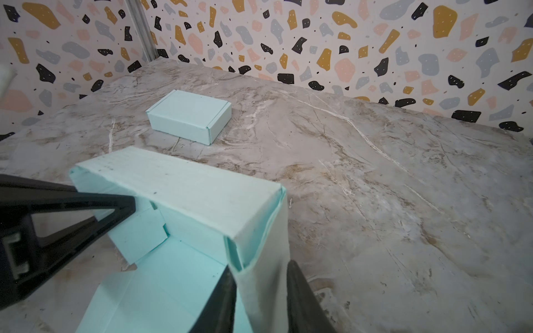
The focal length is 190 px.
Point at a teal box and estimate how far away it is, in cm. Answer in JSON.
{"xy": [191, 116], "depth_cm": 39.7}
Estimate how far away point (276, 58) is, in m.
0.58
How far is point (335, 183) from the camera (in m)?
0.35
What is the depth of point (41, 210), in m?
0.12
